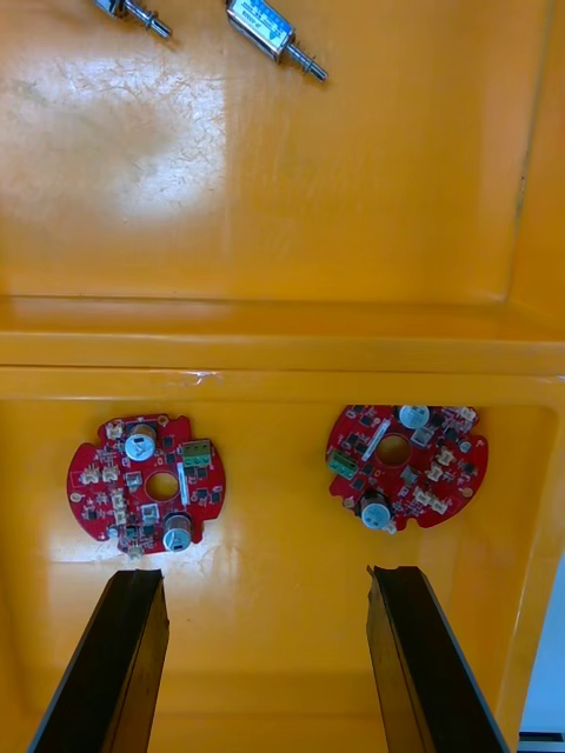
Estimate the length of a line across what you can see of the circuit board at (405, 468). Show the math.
Actual size ≈ 8.8 cm
Edges: (332, 468), (485, 468)
Size in the image = 485 - 332 = 153 px
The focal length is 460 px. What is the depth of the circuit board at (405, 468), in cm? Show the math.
Distance from the camera = focal length · actual size / size in the image = 460 · 8.8 / 153 = 26.5 cm
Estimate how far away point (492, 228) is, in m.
0.241
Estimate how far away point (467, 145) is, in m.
0.230
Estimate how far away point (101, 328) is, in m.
0.199
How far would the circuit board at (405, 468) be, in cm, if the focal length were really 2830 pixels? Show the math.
Distance from the camera = focal length · actual size / size in the image = 2830 · 8.8 / 153 = 162.8 cm
